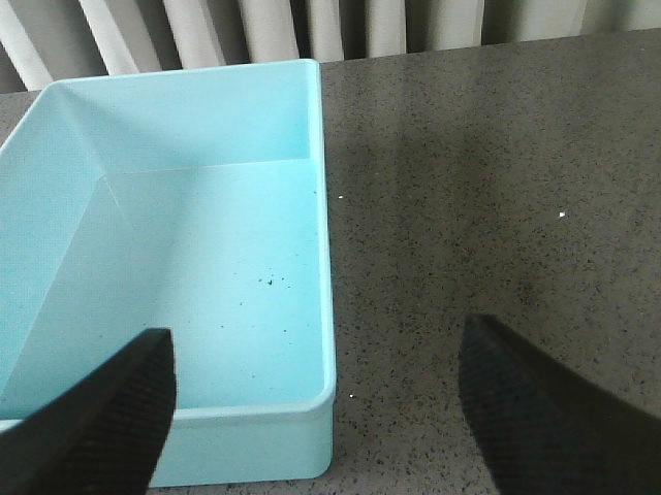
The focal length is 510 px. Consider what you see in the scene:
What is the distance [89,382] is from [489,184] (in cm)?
42.1

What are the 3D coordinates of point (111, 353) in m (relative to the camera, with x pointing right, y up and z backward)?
(-0.155, -0.091, -0.359)

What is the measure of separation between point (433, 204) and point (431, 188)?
0.89 inches

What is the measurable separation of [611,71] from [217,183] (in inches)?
17.94

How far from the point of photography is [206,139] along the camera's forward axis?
1.601ft

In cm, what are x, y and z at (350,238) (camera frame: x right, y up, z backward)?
(1.6, -1.2, -42.4)

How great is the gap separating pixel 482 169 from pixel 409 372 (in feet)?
0.736

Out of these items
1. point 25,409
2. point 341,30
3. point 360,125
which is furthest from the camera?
point 341,30

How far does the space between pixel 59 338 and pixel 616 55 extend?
647 millimetres

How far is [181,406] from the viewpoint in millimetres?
326

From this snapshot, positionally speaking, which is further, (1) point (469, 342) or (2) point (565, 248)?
(2) point (565, 248)

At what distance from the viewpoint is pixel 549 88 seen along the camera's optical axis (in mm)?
564

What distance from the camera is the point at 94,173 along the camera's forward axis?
49.6 cm

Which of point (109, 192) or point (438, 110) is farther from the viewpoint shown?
point (438, 110)

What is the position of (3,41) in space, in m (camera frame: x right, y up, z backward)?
(-0.391, 0.219, -0.608)

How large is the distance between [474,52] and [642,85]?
0.626 ft

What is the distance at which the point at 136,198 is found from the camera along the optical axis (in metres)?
0.481

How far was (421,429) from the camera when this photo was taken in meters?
0.305

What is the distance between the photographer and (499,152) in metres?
0.491

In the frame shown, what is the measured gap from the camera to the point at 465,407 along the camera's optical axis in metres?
0.108

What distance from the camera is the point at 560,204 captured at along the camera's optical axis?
1.416 ft

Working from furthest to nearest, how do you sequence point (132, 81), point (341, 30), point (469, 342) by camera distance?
point (341, 30), point (132, 81), point (469, 342)

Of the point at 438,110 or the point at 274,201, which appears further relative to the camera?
the point at 438,110
